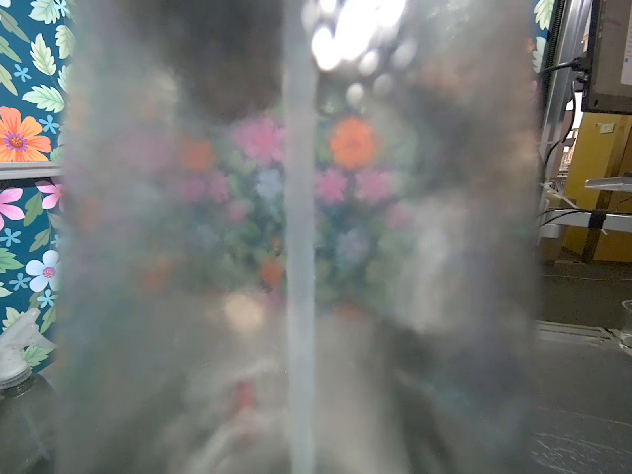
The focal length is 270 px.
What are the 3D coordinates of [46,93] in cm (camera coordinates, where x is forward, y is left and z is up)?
(49.5, 55.3, 27.7)

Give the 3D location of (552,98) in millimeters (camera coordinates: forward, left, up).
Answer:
(547, -449, 247)

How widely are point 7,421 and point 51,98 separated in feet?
1.824

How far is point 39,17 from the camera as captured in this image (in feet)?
1.539

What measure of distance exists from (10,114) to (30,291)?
1.107 feet

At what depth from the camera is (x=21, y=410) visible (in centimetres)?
31.4

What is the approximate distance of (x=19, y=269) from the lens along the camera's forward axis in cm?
49.6

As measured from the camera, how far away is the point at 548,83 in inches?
21.30

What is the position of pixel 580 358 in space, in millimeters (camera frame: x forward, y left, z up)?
(652, -598, -257)

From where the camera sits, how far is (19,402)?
0.313 metres

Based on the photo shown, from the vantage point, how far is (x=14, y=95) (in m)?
0.450

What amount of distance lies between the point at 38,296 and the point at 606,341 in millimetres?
1354

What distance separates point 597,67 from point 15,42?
3.191 ft

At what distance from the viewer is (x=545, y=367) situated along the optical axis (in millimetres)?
615

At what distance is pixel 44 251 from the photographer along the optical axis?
0.535 meters

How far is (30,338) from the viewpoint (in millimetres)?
345
